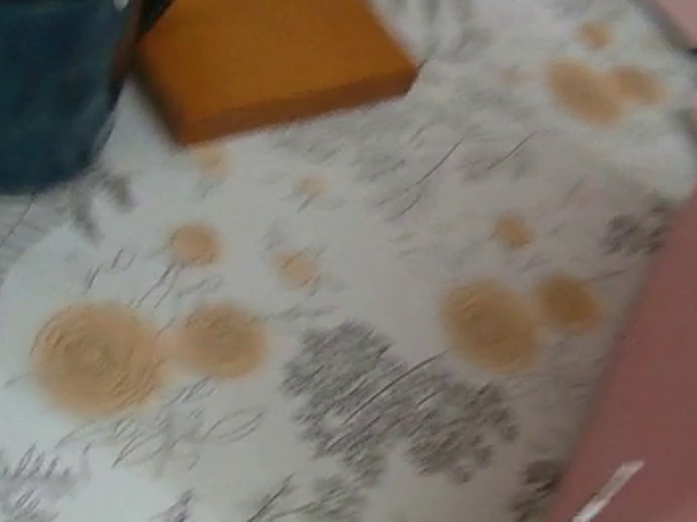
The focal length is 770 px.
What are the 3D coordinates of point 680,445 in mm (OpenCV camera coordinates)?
(68, 38, 161)

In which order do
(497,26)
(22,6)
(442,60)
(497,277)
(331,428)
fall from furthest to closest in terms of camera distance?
(497,26)
(442,60)
(497,277)
(331,428)
(22,6)

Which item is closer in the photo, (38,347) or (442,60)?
(38,347)

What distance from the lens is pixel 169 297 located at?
25.9cm

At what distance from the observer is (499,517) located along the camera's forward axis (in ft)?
0.837

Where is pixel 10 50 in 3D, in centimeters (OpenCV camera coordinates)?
(-9.1, -5.7, 20.4)

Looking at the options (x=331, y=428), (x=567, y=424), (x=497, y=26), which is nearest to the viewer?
(x=331, y=428)

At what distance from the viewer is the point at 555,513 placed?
0.245 meters

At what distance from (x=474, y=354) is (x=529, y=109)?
154 millimetres

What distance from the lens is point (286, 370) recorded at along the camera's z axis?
0.851 ft

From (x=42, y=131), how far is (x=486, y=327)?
0.174m

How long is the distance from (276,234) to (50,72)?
104mm

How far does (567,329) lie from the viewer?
31.5cm

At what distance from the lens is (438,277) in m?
0.308

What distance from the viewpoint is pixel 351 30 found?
1.145 feet

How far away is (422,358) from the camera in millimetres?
282

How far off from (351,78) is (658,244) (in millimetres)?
160

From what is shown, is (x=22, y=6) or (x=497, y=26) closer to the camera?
(x=22, y=6)

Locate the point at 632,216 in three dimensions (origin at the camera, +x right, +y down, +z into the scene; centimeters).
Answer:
(13.1, -2.0, 37.1)

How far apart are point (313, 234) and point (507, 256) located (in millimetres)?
85

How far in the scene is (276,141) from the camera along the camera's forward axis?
1.048ft

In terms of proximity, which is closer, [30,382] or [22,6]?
[22,6]

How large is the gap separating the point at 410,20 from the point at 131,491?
0.279 meters
